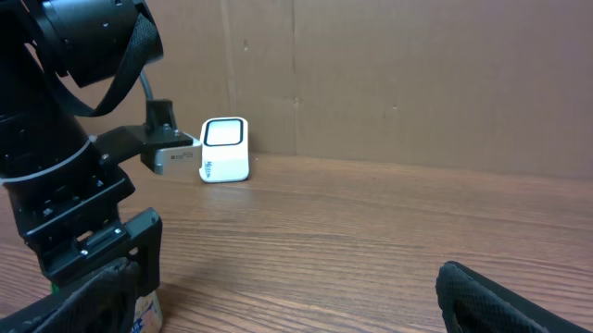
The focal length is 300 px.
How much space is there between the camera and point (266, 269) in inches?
13.90

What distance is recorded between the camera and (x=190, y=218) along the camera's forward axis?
1.474 feet

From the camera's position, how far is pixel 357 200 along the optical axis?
0.489 meters

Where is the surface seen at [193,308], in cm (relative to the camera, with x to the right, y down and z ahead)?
(-10.3, 14.7, 30.6)

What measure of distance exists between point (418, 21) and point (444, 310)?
0.522 m

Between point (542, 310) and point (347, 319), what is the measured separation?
0.839 ft

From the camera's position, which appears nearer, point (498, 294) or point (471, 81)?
point (498, 294)

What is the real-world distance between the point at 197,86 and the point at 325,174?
34.4cm

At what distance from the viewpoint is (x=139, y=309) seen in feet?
0.792

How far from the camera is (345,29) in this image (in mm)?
533

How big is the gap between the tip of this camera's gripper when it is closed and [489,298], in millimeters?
53

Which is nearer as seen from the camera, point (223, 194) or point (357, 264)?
point (357, 264)

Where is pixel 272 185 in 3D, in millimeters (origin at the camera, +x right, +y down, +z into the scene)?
(-38, 36, 541)

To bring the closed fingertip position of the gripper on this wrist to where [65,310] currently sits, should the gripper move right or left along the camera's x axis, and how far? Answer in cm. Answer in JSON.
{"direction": "left", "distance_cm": 5.0}

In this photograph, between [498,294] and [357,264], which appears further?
[357,264]

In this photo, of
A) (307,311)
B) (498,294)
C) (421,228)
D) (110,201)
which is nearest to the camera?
(498,294)

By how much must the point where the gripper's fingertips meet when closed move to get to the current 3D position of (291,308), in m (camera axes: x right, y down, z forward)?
(-0.002, 0.110, 0.208)

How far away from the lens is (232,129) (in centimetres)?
57.6

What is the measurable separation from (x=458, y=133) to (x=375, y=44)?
22.4 centimetres

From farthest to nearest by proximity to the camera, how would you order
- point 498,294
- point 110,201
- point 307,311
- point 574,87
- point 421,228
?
1. point 574,87
2. point 421,228
3. point 307,311
4. point 110,201
5. point 498,294

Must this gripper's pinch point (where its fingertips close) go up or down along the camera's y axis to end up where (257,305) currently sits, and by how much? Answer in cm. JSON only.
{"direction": "down", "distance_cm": 11.0}

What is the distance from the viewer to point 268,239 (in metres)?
0.405

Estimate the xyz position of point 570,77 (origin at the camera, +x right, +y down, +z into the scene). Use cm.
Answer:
(43.9, -14.0, 47.3)

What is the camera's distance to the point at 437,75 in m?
0.523

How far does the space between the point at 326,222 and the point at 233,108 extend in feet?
1.160

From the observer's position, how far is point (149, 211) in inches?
8.53

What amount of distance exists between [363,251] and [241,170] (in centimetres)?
26.6
